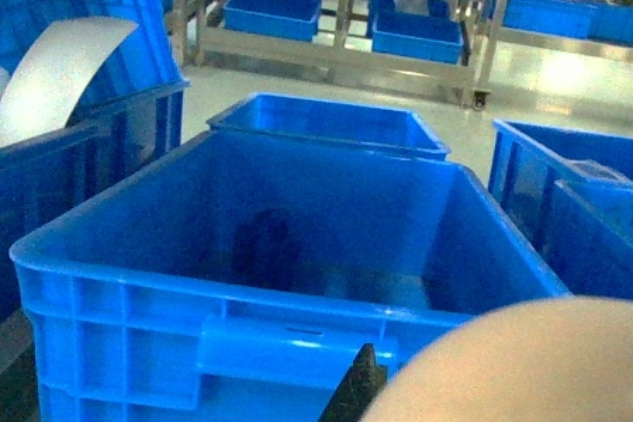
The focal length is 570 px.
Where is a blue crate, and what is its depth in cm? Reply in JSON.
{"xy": [322, 123], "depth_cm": 108.7}
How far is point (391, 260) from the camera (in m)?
0.750
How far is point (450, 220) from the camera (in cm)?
68.0
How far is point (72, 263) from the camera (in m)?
0.292
